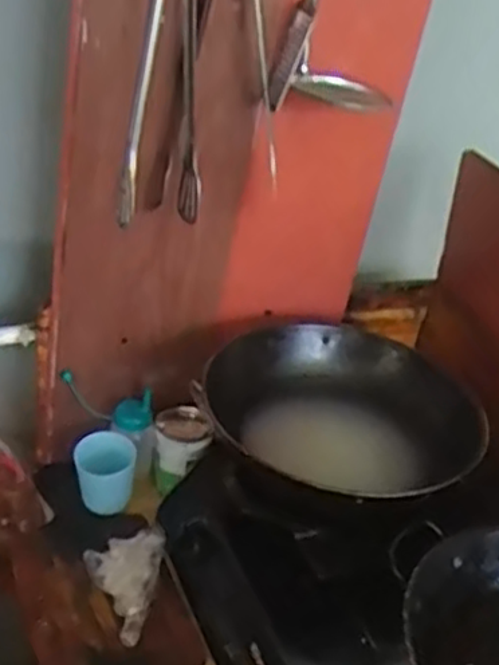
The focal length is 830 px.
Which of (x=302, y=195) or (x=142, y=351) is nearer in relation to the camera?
(x=302, y=195)

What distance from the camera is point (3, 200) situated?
1.187m

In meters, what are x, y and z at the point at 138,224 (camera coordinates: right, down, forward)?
(-0.124, -0.121, 0.932)

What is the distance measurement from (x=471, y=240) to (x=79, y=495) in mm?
602

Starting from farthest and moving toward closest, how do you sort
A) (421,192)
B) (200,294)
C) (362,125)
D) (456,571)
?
(421,192)
(200,294)
(362,125)
(456,571)

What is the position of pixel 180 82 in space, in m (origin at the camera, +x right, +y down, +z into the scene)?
(-0.069, -0.250, 0.835)

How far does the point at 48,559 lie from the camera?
3.247 feet

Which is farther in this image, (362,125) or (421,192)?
(421,192)

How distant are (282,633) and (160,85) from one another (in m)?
0.576

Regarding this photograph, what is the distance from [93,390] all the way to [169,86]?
0.421 meters

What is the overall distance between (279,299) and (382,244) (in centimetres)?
21.9

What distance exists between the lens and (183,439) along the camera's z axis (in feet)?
3.430

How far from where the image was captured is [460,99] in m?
1.067

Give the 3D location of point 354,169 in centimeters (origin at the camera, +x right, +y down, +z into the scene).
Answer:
(11.6, -18.0, 93.2)

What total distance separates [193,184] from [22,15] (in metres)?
0.243

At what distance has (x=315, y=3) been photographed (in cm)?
83.9

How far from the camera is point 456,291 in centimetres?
113.0

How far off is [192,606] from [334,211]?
0.475 metres

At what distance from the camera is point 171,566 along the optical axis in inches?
36.45

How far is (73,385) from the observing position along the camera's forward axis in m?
1.029

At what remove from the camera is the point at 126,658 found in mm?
870

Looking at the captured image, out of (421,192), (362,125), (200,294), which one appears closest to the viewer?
(362,125)

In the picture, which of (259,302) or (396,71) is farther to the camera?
(259,302)
